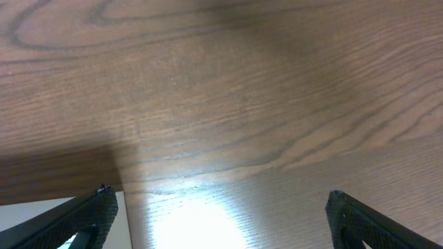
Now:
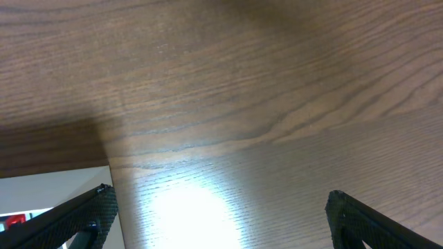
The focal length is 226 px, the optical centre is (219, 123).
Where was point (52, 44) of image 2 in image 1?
[76, 77]
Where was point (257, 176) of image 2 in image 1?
[268, 202]
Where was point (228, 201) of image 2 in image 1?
[238, 227]
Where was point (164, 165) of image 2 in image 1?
[176, 191]
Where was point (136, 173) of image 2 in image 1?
[149, 198]
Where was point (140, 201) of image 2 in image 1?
[151, 227]
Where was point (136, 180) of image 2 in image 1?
[149, 206]
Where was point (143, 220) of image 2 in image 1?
[154, 246]
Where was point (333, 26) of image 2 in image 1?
[338, 57]
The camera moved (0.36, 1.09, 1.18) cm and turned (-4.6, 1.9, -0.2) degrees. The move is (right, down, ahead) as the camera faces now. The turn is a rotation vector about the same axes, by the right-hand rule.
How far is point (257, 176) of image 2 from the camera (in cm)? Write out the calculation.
Match in image 1: (268, 202)
Lens distortion: small
Without the rotation = (268, 202) rotated by (4.6, -1.9, 0.2) degrees = (259, 182)
Disparity in y = 182 - 176 = 6 px, too small to triangulate
Estimated depth ≈ 29.2 cm
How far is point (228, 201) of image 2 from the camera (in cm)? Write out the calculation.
Match in image 1: (238, 227)
Lens distortion: small
Without the rotation = (238, 227) rotated by (4.6, -1.9, 0.2) degrees = (230, 206)
Disparity in y = 206 - 201 = 5 px, too small to triangulate
Estimated depth ≈ 29.5 cm
